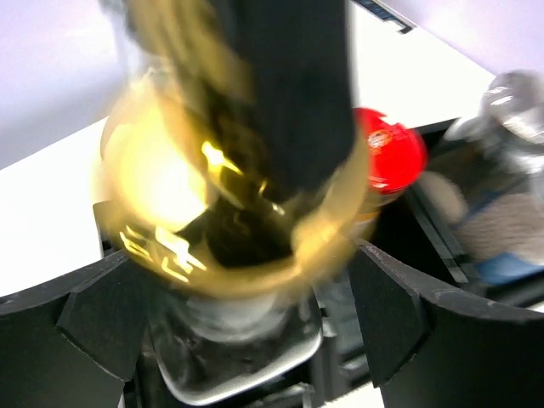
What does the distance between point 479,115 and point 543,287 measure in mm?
169

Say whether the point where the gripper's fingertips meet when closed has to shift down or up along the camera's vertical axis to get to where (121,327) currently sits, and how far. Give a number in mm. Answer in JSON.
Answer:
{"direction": "down", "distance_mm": 23}

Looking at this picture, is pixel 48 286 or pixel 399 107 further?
pixel 399 107

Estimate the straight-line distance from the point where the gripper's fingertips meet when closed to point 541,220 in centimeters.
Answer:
19.2

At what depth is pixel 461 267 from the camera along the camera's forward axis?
0.24 meters

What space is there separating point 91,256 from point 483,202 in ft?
1.10

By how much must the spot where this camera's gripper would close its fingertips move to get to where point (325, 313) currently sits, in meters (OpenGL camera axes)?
(0.044, -0.052, -0.067)

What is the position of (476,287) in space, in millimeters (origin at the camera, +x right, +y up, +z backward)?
(154, -59, -241)

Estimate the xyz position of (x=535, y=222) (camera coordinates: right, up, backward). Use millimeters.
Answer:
(176, -10, -214)

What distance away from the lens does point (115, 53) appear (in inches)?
14.27

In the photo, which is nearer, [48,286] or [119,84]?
[48,286]

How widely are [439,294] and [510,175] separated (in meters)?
0.21

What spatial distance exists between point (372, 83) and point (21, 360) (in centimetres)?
46.9

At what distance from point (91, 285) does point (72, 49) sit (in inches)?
13.02

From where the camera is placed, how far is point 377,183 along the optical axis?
0.20 meters

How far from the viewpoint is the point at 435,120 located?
427 millimetres

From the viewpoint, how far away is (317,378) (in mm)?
220

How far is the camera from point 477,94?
460 millimetres

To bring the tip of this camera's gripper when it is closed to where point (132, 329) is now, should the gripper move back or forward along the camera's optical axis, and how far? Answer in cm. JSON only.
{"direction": "back", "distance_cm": 3.1}

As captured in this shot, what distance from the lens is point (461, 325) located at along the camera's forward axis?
2.43 inches

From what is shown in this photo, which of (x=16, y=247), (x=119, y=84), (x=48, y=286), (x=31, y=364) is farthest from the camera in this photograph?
(x=119, y=84)

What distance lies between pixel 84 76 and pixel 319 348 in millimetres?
355

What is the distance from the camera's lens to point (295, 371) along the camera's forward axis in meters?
0.23

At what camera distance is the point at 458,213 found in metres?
0.29

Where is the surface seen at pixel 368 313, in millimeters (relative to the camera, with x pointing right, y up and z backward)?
(37, -38, -119)

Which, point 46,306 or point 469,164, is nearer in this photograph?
point 46,306

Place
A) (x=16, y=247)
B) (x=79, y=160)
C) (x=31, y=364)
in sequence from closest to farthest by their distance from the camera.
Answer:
1. (x=31, y=364)
2. (x=16, y=247)
3. (x=79, y=160)
